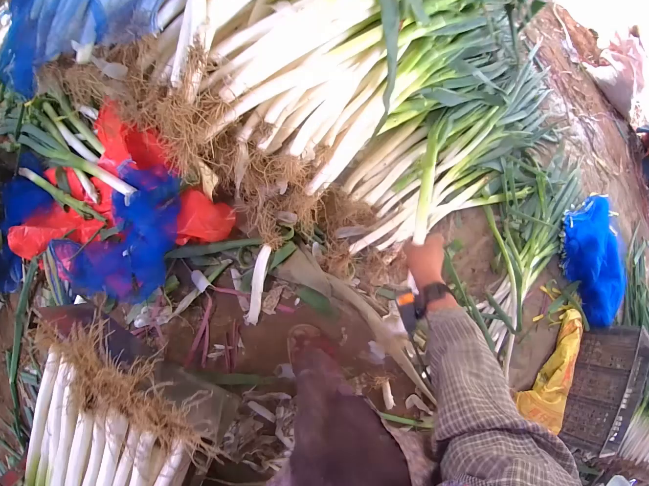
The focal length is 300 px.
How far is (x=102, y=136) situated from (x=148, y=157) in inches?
5.97

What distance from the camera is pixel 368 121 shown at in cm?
54.4

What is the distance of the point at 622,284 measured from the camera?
910mm

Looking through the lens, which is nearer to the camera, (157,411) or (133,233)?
(157,411)

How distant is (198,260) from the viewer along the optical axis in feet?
1.982

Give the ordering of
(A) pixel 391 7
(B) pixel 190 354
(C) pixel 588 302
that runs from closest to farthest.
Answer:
(A) pixel 391 7, (B) pixel 190 354, (C) pixel 588 302

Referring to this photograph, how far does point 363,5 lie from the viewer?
1.073 ft

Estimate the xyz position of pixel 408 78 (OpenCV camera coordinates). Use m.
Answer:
(0.159, -0.330, 0.519)

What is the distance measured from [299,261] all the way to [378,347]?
276 millimetres

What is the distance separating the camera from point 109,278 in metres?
0.519

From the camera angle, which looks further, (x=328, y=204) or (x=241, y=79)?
(x=328, y=204)

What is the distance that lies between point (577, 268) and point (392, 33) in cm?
93.6

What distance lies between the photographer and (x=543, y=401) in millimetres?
627

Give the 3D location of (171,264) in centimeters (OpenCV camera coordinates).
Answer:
(-33.5, 4.6, 59.4)

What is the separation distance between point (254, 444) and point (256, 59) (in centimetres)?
75.8

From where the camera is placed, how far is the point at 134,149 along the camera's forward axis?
509 millimetres

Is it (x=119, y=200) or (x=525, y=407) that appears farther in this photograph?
(x=525, y=407)

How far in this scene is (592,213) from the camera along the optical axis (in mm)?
768

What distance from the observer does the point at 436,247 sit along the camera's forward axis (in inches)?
21.05

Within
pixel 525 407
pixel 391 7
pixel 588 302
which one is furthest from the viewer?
pixel 588 302

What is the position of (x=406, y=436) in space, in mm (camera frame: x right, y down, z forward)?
(78, 199, 253)

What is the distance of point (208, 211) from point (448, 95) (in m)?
0.626

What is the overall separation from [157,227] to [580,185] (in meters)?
1.355
